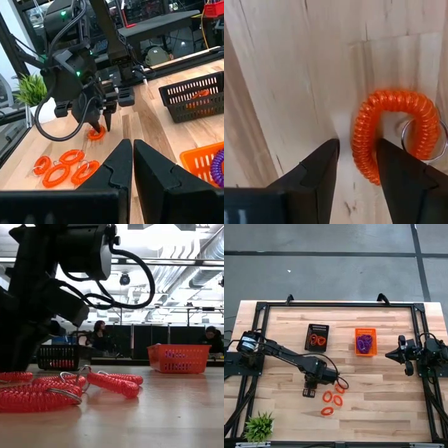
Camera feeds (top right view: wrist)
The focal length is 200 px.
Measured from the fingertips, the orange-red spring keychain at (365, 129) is 34 millimetres away.
